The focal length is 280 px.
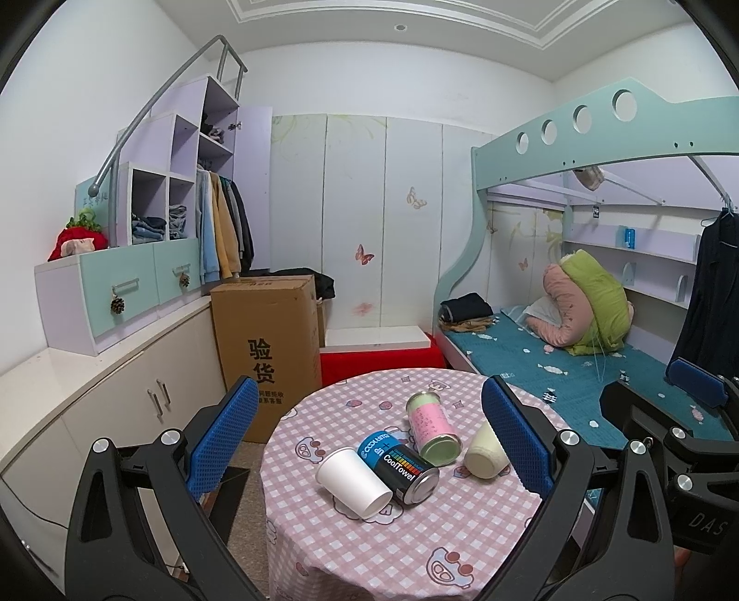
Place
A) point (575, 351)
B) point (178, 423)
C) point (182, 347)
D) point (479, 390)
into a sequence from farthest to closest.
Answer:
1. point (575, 351)
2. point (182, 347)
3. point (178, 423)
4. point (479, 390)

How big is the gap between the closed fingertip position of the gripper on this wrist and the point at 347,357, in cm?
147.3

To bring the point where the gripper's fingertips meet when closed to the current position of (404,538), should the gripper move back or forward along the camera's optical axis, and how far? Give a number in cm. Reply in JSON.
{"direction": "forward", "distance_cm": 12.3}

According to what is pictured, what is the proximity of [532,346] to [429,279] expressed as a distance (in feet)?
2.687

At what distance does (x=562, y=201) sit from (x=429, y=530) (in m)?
2.403

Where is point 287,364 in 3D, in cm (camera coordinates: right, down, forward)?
(-36.6, 29.3, 119.6)

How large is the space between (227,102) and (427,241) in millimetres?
1641

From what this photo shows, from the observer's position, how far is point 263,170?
1574 millimetres

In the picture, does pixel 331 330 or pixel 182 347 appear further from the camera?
pixel 331 330

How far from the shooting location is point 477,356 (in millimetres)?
1377

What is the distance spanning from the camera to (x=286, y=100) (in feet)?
5.050

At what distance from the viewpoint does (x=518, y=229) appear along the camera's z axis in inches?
73.94

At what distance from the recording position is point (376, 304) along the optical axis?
1919mm

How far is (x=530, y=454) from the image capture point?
0.067 meters

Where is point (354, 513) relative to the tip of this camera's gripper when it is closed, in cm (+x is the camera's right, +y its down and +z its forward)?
(-2.2, 24.9, 16.5)

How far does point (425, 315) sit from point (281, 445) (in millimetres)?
1641

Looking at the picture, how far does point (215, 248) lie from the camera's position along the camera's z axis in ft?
3.944

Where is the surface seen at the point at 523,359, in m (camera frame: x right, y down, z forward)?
(0.793, 0.320, 1.293)

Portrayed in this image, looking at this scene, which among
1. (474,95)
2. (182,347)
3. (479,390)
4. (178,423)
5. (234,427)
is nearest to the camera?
(234,427)

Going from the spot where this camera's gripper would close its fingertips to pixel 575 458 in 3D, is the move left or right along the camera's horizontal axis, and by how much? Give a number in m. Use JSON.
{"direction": "right", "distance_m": 0.058}

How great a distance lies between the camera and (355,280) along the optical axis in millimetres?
1867

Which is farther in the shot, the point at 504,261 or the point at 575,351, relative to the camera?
the point at 504,261

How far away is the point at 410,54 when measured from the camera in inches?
60.26

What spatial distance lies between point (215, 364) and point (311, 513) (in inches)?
41.48

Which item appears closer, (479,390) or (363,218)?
(479,390)

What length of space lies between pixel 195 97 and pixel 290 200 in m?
0.920

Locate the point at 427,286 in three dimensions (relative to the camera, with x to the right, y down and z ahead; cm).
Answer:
(39.3, -7.6, 192.5)
